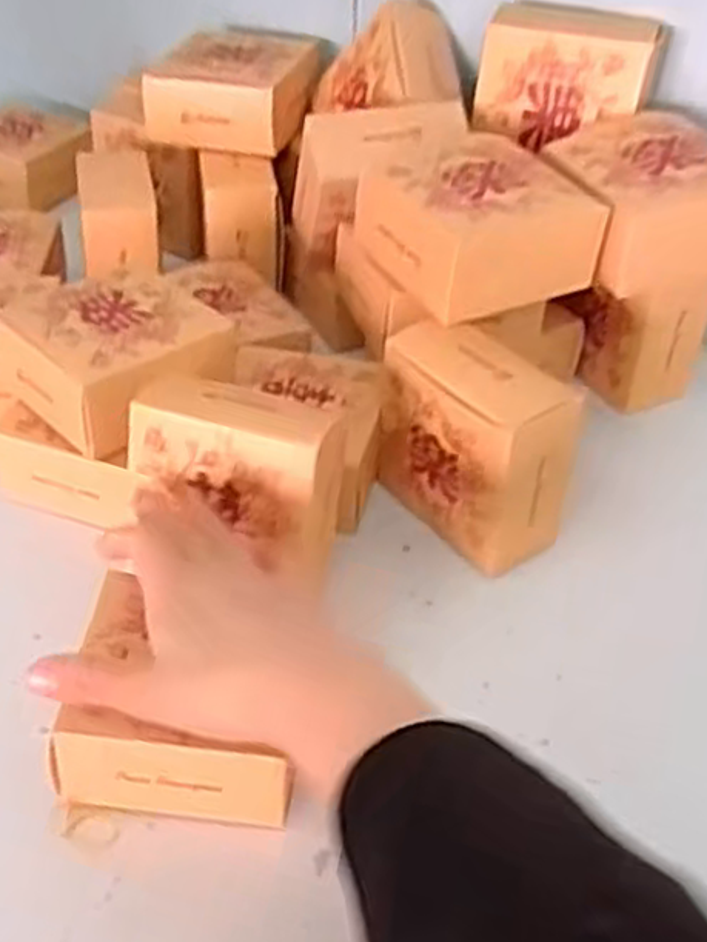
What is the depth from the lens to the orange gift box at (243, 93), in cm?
79.3
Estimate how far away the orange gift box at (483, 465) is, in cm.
58.8
